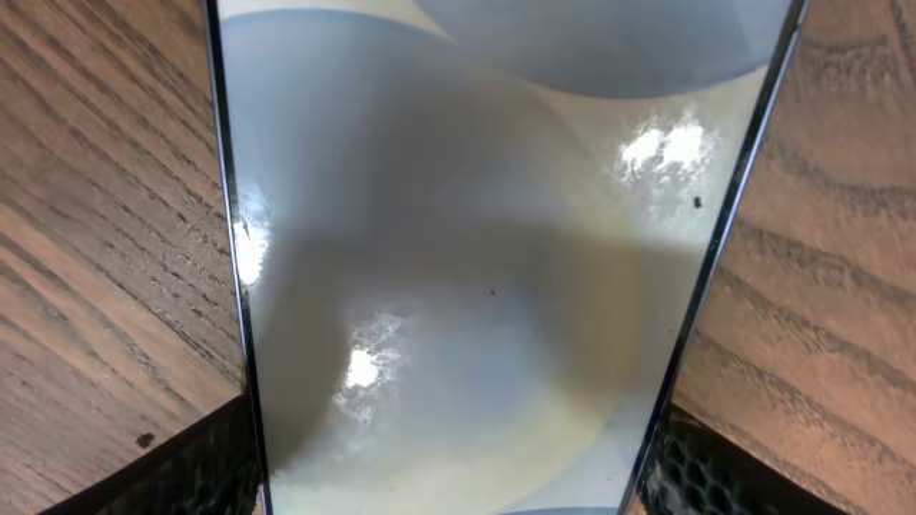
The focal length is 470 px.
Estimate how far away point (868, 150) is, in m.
0.075
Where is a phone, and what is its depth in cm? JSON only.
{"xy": [488, 150], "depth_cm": 7.0}
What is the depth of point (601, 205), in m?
0.072
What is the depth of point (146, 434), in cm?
10.2
